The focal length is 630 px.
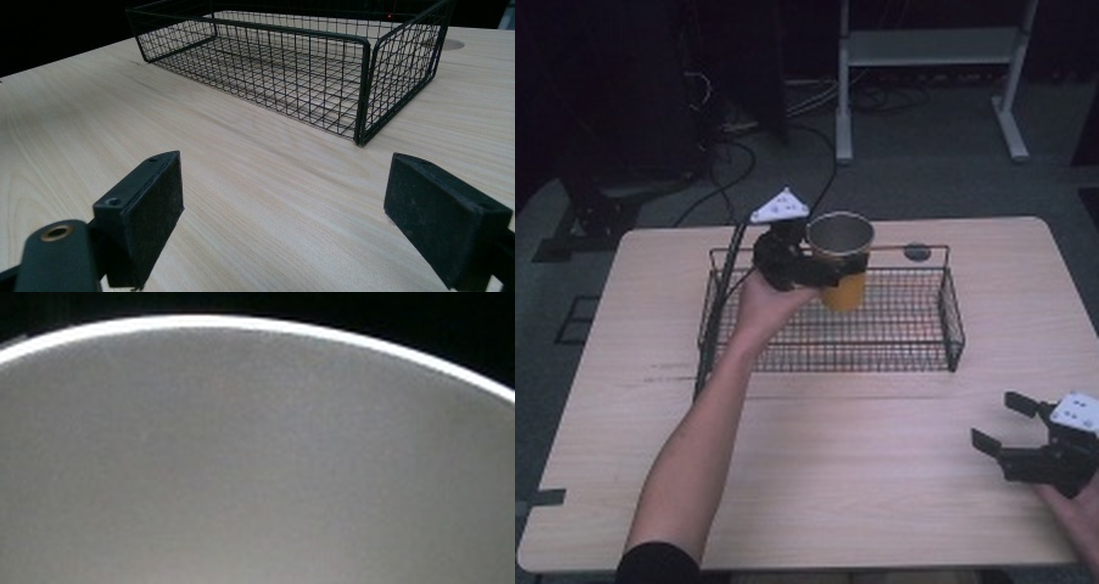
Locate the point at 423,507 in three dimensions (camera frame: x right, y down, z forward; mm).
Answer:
(24, 10, 93)

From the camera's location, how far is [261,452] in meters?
0.099

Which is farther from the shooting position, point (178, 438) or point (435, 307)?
point (435, 307)

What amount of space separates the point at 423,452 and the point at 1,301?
1518 mm

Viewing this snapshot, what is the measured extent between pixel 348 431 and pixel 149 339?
0.106 feet

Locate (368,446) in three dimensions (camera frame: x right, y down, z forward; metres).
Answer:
(0.016, 0.001, 0.095)

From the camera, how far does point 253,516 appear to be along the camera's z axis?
10.3cm

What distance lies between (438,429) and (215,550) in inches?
1.60

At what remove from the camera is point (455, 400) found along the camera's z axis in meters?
0.088

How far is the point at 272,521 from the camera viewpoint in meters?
0.103

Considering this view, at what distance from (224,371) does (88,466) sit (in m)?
0.024

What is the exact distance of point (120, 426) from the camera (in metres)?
0.090

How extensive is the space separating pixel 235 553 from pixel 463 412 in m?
0.043

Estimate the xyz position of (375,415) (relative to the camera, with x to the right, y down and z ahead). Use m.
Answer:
(0.017, -0.003, 0.094)

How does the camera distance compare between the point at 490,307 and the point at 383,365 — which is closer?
the point at 383,365

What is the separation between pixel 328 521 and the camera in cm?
10.1

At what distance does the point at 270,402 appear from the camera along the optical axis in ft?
0.315

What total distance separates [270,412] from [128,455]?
0.073 feet

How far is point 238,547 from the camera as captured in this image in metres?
0.105

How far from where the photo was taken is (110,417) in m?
0.089
